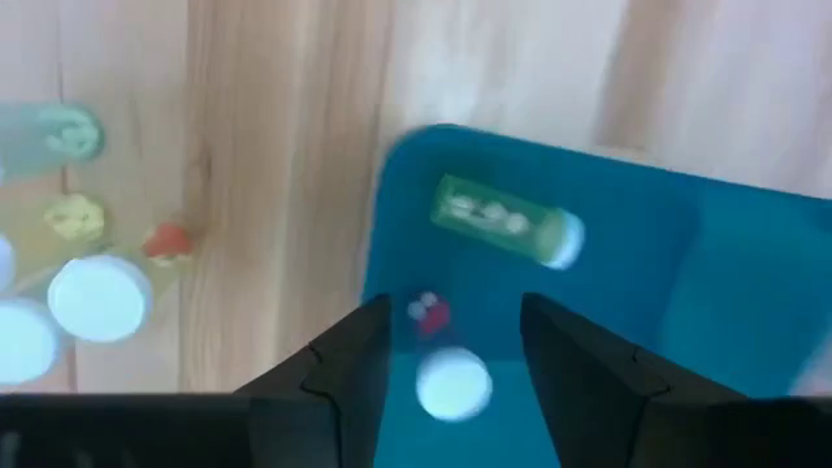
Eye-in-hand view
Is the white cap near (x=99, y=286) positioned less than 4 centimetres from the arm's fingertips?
No.
